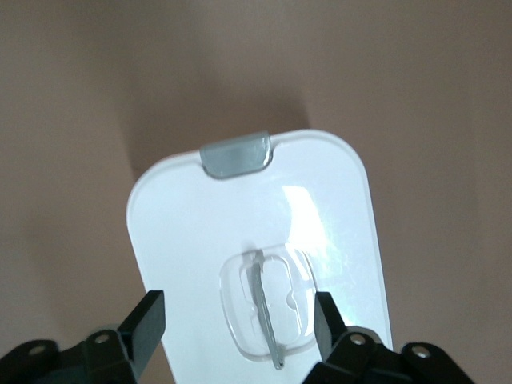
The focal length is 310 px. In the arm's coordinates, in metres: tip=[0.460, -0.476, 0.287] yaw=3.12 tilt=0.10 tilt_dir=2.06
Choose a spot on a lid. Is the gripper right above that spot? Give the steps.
Lid: pixel (191, 224)
Going straight down, the gripper lands at: (241, 235)
Offset right in the image ≈ -0.047 m
Offset up in the image ≈ 0.013 m
Image right, in the arm's axes = (cos(yaw), sin(yaw)) = (cos(3.12), sin(3.12)) = (-1.000, 0.022)
Image up, in the arm's axes = (-sin(yaw), cos(yaw)) = (-0.022, -1.000)
Move = offset right × image right + offset up × image up = -0.047 × (-1.000, 0.022) + 0.013 × (-0.022, -1.000) = (0.047, -0.014) m
New position = tip + move = (0.460, -0.476) + (0.047, -0.014) = (0.507, -0.490) m
Length of the move = √(0.047² + (-0.014)²) = 0.049 m
Lined up (within 0.02 m)? 0.049 ≥ 0.02, so no
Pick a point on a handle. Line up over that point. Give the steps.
Handle: pixel (264, 312)
Going straight down, the gripper lands at: (241, 235)
Offset right in the image ≈ 0.021 m
Offset up in the image ≈ -0.084 m
Image right, in the arm's axes = (cos(yaw), sin(yaw)) = (cos(3.12), sin(3.12)) = (-1.000, 0.022)
Image up, in the arm's axes = (-sin(yaw), cos(yaw)) = (-0.022, -1.000)
Move = offset right × image right + offset up × image up = 0.021 × (-1.000, 0.022) + (-0.084) × (-0.022, -1.000) = (-0.019, 0.084) m
New position = tip + move = (0.460, -0.476) + (-0.019, 0.084) = (0.441, -0.392) m
Length of the move = √((-0.019)² + 0.084²) = 0.086 m
Lined up already (within 0.02 m)? 0.086 ≥ 0.02, so no
